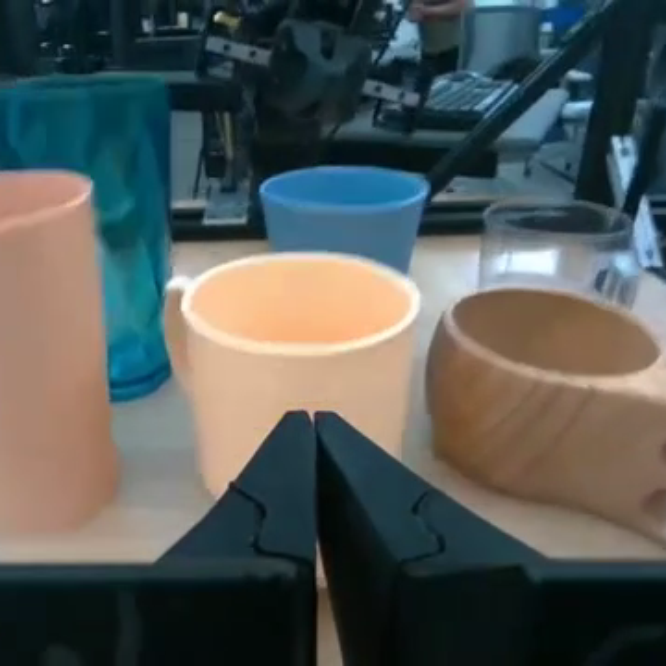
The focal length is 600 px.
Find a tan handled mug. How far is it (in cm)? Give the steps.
Location: (579, 422)
Edges: (606, 516), (663, 350)
Size in pixels = sqrt((663 - 606)**2 + (516 - 350)**2) = 176 px
Real size ~ 6.6 cm
Distance = focal length * real size / size in pixels = 600 * 6.6 / 176 = 22.5 cm
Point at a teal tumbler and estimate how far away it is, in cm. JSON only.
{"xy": [78, 123], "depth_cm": 24.6}
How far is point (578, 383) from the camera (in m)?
0.21
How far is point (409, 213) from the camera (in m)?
0.28
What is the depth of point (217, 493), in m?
0.23
